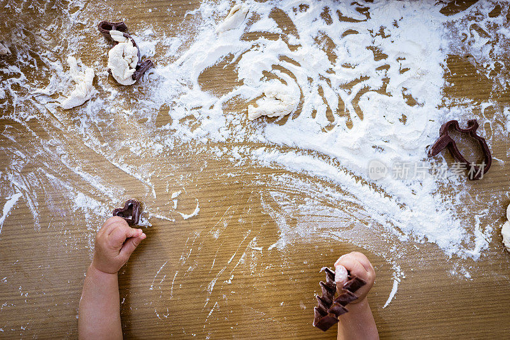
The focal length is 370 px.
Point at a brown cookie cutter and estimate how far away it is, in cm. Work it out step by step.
Position in the image: (332, 303)
Edge pixels: (317, 327), (350, 274)
Apparent span = √((350 − 317)² + (327 − 274)²) = 62 px
Actual span ≈ 6.7 cm
Depth = focal length × actual span ÷ apparent span = 370 × 6.7 ÷ 62 = 40.0 cm
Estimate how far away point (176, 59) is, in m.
0.45
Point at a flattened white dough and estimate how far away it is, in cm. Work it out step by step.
Position in the image: (122, 58)
Edge pixels: (118, 31), (125, 85)
Apparent span = √((125 − 118)² + (85 − 31)²) = 54 px
Actual span ≈ 6.3 cm
Depth = focal length × actual span ÷ apparent span = 370 × 6.3 ÷ 54 = 43.2 cm
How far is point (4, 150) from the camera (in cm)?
44.9
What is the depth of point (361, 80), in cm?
45.2
